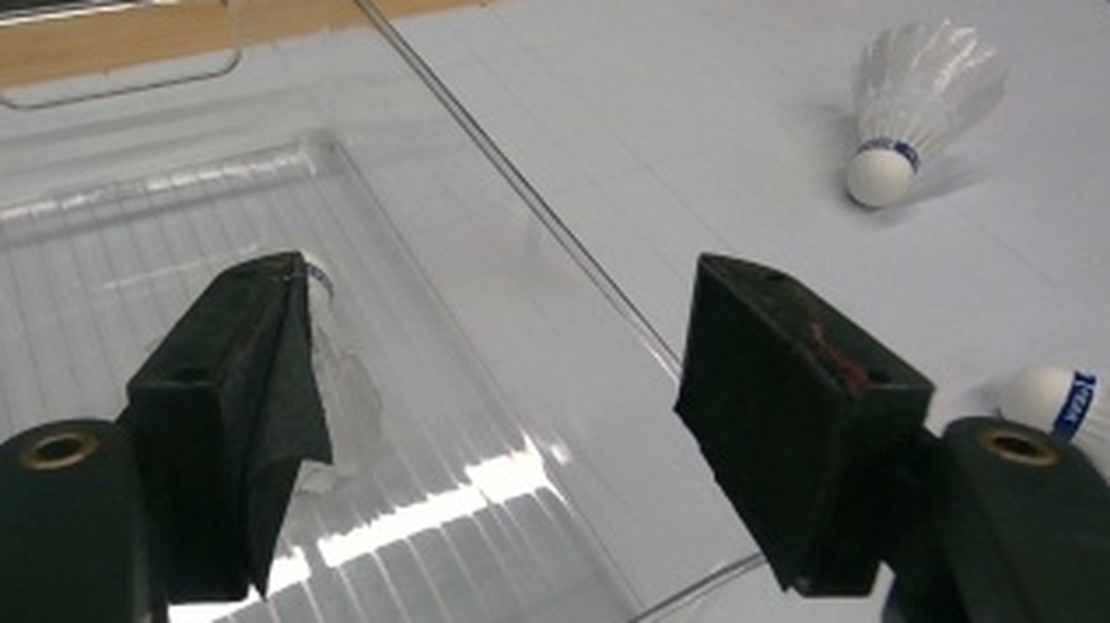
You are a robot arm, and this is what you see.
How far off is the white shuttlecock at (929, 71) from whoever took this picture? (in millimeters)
~329 millimeters
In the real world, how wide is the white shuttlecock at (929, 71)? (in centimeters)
~7.1 centimeters
